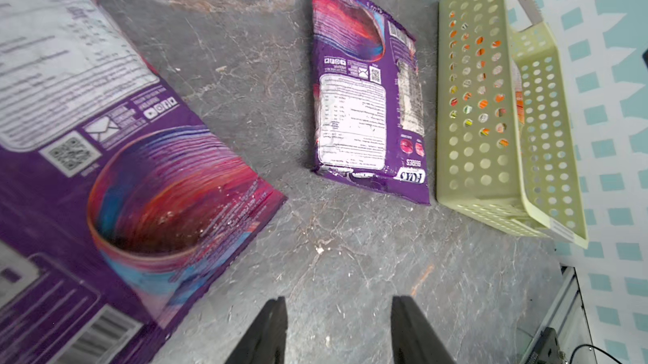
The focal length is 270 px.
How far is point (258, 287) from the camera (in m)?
0.159
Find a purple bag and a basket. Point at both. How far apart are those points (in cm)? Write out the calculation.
Purple bag: at (369, 143), depth ≈ 20.7 cm
Basket: at (507, 179), depth ≈ 23.5 cm
Difference in the image plane ≈ 12.6 cm
Depth difference = 23.5 - 20.7 = 2.8 cm
Straight-line distance = √(difference in the image plane² + depth difference²) = √(12.6² + 2.8²) = 12.9 cm
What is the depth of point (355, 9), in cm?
22.1
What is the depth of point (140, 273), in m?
0.107
